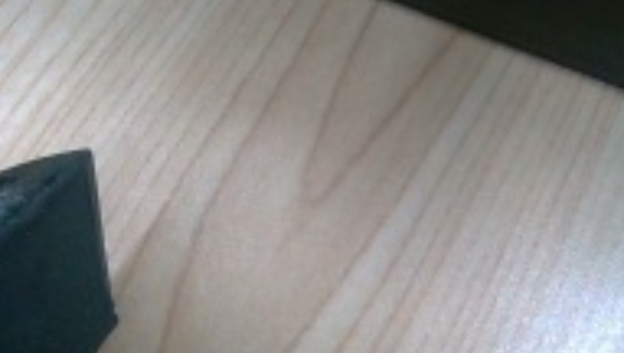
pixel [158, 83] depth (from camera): 11.2 cm
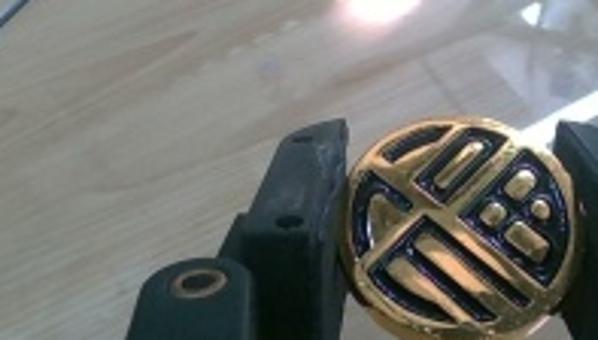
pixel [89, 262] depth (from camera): 22.1 cm
